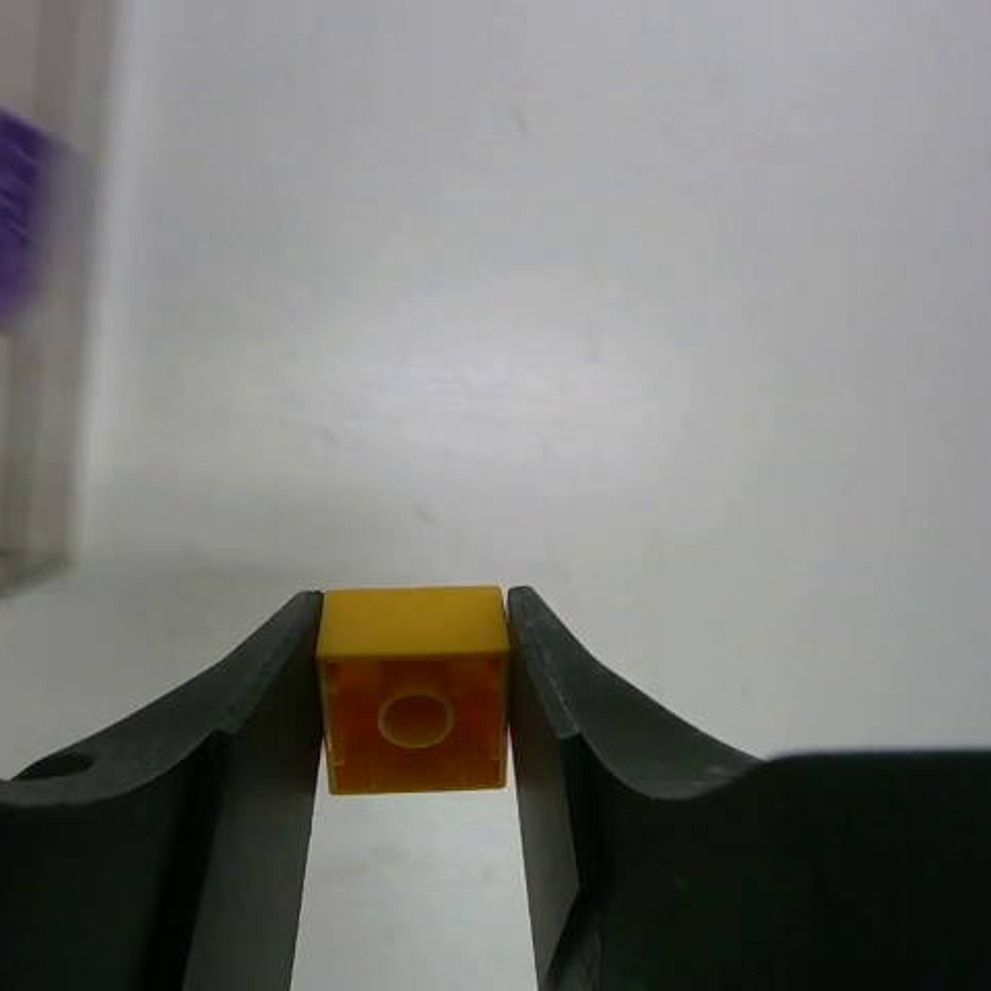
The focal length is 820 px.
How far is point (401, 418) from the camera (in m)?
0.307
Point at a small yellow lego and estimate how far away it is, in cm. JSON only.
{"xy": [409, 659], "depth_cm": 12.3}
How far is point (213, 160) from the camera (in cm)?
29.0
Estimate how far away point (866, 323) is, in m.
0.335
